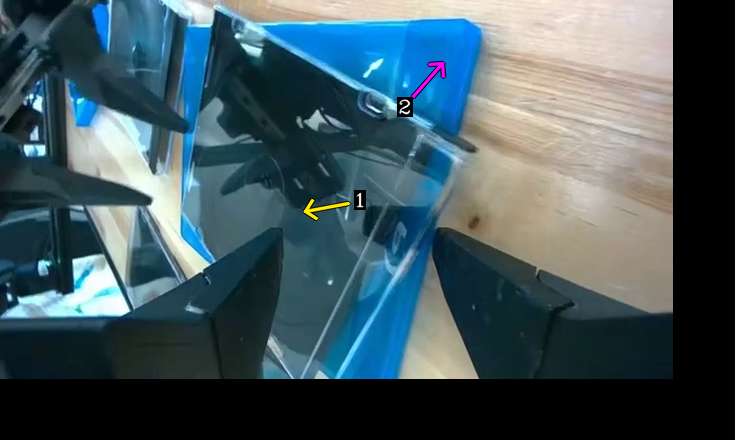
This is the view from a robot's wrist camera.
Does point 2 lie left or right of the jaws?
right

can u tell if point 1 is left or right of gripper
left

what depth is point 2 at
4 inches

